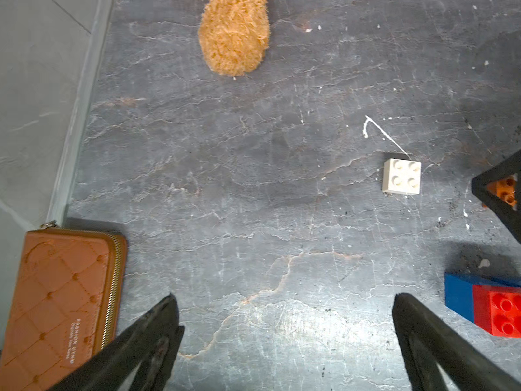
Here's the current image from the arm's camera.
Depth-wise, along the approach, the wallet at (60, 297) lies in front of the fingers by 8.7cm.
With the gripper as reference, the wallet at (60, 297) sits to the left.
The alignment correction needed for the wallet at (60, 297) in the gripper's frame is 23.0cm left and 10.5cm down.
